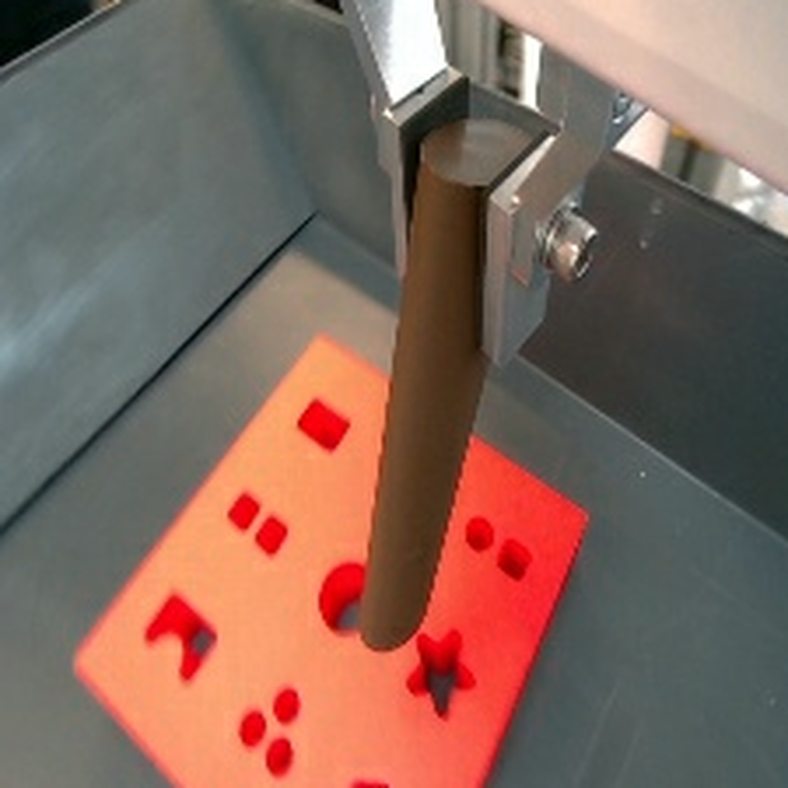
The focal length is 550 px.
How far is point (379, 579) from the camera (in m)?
0.20
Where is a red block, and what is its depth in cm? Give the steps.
Pixel: (236, 660)
Edges: (174, 522), (499, 741)
Apparent size = sqrt((499 - 174)**2 + (741 - 522)**2) = 392 px
True size ~ 23.1 cm
Distance = focal length * true size / apparent size = 550 * 23.1 / 392 = 32.4 cm
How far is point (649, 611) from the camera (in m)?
0.38
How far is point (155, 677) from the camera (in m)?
0.32
